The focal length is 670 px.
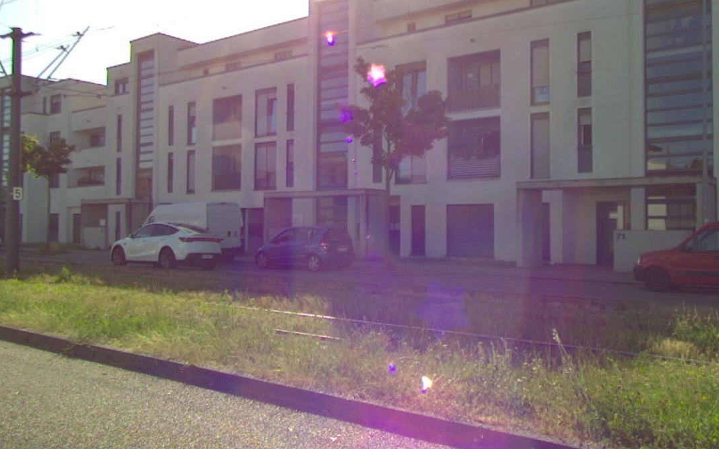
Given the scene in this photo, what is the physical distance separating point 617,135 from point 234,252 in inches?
558

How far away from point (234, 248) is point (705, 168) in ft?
53.1

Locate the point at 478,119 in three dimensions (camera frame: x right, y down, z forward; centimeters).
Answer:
(511, -438, 2840)

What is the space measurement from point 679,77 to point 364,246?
602 inches

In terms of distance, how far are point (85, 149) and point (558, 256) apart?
123 ft

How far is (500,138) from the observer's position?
32738 mm

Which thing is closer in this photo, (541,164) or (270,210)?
(541,164)

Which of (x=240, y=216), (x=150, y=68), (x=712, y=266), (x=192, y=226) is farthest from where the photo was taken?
(x=150, y=68)

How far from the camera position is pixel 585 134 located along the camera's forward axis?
995 inches

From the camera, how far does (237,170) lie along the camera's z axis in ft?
127

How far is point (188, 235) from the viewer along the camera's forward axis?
21.8m

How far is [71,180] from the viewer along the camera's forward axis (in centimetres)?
5052

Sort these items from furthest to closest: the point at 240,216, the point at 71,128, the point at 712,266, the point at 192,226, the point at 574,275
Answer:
the point at 71,128, the point at 240,216, the point at 192,226, the point at 574,275, the point at 712,266

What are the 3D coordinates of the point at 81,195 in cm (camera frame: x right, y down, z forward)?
(-2048, -208, 4896)

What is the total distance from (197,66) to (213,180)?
876 cm

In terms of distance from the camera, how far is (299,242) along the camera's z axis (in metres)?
23.2

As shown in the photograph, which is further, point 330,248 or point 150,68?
point 150,68

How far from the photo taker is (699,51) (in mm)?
22665

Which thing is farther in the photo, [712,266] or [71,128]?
[71,128]

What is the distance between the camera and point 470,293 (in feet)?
44.8

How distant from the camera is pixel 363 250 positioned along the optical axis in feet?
105

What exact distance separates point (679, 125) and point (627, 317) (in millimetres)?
16060

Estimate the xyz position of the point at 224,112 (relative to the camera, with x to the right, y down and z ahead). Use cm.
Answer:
(-784, -635, 3857)
